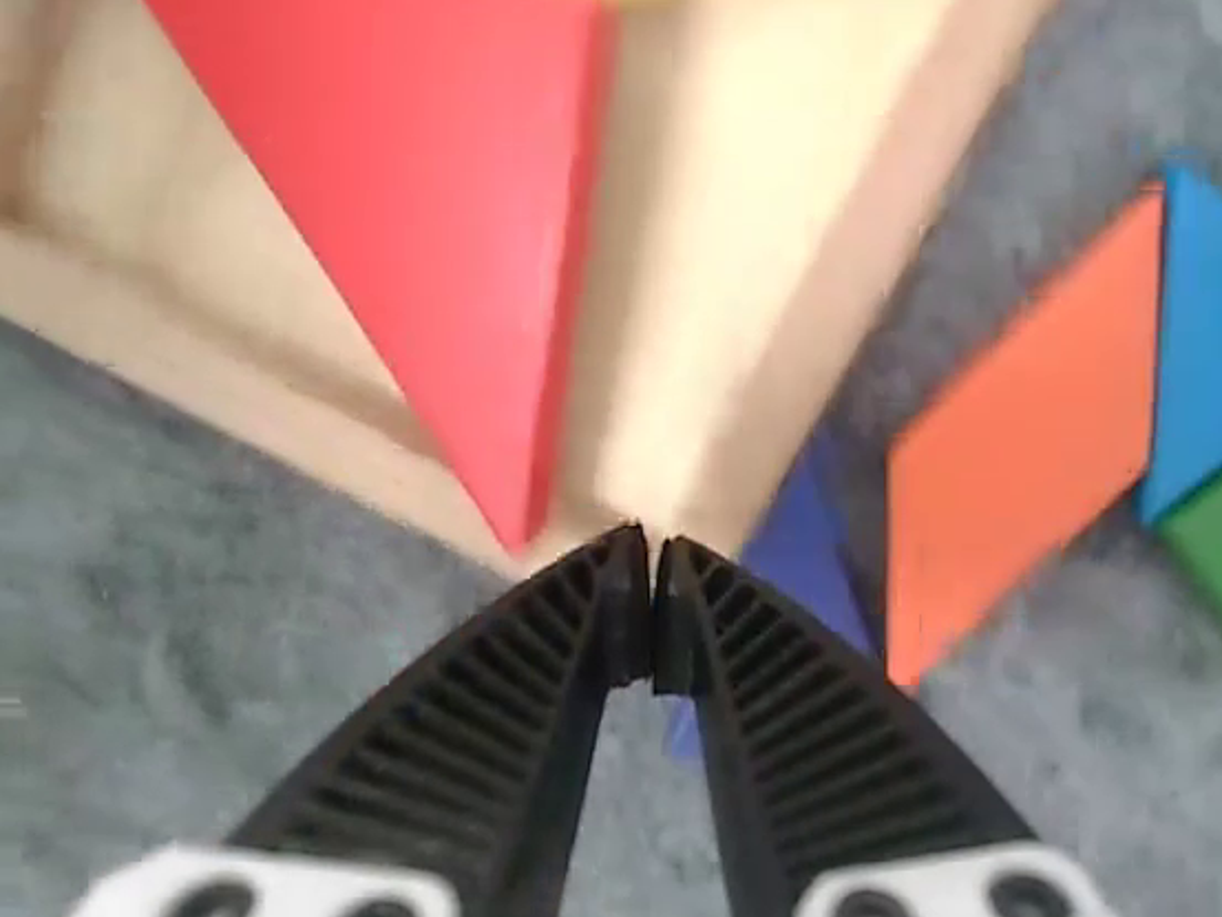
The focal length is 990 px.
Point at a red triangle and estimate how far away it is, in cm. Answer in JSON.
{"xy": [409, 93], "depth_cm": 12.4}
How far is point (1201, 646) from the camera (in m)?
0.148
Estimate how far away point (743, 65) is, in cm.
13.0
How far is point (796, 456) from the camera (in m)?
0.136
